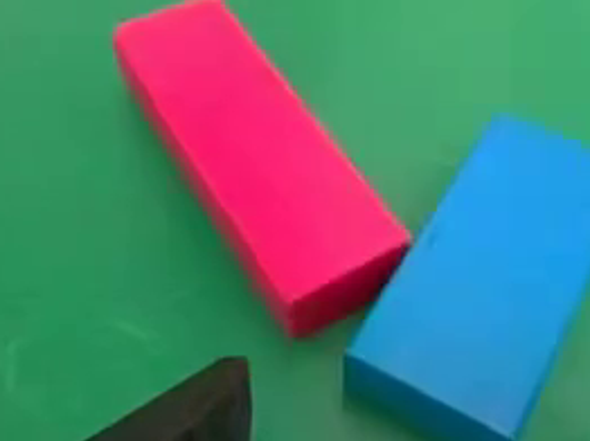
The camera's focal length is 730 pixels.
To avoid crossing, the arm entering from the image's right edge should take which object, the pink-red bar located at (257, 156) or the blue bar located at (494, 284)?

the blue bar

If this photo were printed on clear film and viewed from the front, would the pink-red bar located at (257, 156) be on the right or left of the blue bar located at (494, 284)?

left

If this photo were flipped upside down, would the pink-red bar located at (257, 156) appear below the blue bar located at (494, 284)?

yes

